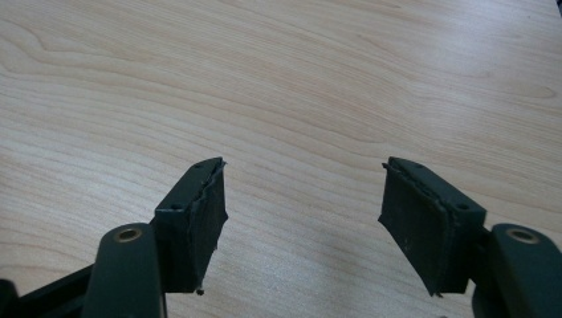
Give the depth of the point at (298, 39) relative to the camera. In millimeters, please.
Approx. 211 millimeters.
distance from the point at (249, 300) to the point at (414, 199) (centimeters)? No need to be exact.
Approx. 8 centimeters.
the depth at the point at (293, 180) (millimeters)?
Approx. 147 millimeters.
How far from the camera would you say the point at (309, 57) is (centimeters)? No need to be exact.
Approx. 20 centimeters.
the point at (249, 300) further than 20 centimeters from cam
No.
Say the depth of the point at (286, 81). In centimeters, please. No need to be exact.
Approx. 19 centimeters.
